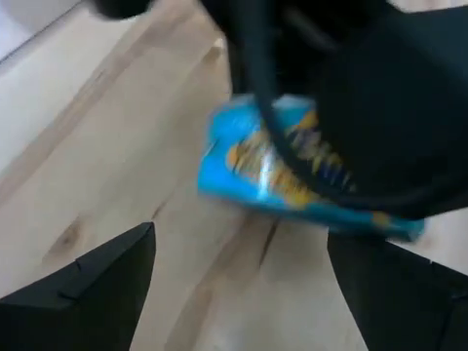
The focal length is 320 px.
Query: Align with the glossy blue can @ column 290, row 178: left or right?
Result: Right, that's it.
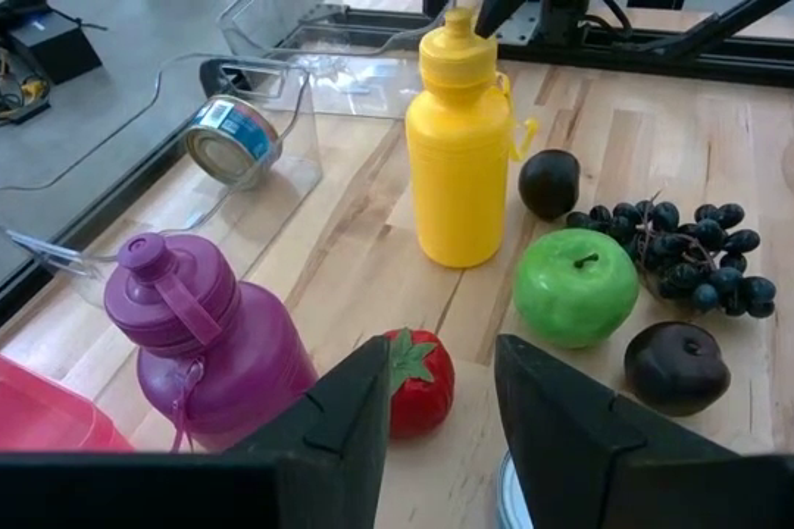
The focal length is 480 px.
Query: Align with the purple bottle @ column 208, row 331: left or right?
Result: Left, that's it.
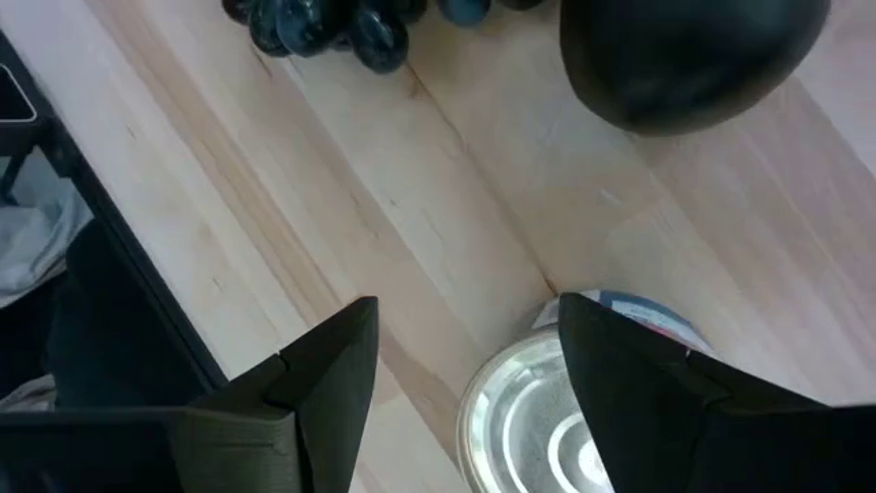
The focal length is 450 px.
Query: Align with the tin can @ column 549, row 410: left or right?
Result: Right, that's it.
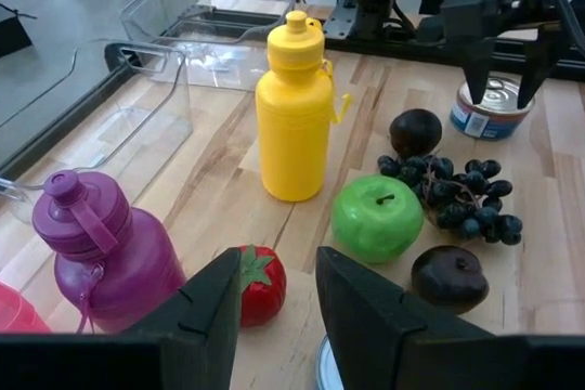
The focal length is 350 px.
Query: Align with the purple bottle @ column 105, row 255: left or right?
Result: Left, that's it.
